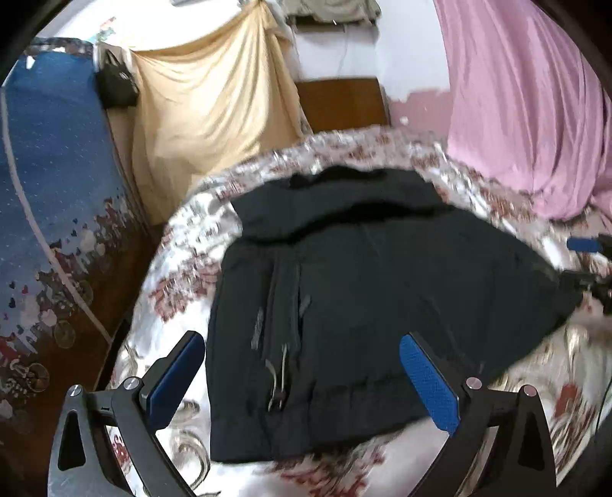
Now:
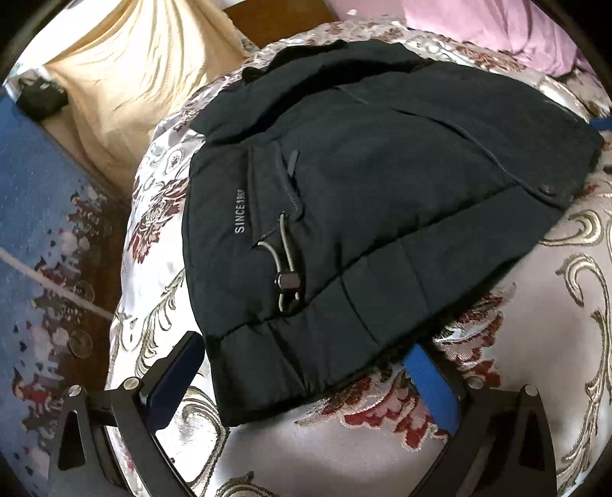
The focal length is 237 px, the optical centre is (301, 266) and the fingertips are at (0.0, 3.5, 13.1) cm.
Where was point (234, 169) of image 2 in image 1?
[259, 283]
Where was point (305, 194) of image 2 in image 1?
[305, 336]
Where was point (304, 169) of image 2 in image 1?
[311, 315]
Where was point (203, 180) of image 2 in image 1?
[234, 281]
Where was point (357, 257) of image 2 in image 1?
[322, 392]
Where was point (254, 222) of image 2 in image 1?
[265, 341]
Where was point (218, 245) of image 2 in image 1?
[236, 352]
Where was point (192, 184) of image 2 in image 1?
[224, 279]
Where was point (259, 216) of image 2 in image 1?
[270, 337]
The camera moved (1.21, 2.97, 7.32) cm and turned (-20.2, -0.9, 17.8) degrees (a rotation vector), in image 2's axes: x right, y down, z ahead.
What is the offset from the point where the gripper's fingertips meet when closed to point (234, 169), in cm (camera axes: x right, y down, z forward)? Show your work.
In image 1: (259, 283)
Lens distortion: too large to triangulate
Estimated depth ≈ 21.6 cm
Right of the camera ≈ -6.7 cm
Down from the camera ≈ -9.7 cm
Offset = (right, down, depth) − fingertips = (-6.7, -9.7, 21.6) − (0.0, 3.5, 13.1) = (-6.7, -13.2, 8.5) cm
Between the fingers? no
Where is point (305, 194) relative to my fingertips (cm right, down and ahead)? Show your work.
In image 1: (305, 336)
Lens distortion: too large to triangulate
Estimated depth ≈ 13.7 cm
Right of the camera = (x − centre x) × depth / focal length = (305 − 301) × 13.7 / 237 = 0.2 cm
Down from the camera = (y − centre y) × depth / focal length = (194 − 266) × 13.7 / 237 = -4.2 cm
Offset = (right, down, depth) − fingertips = (0.2, -4.2, 13.7) − (0.0, 3.5, 13.1) = (0.2, -7.7, 0.6) cm
Between the fingers? no
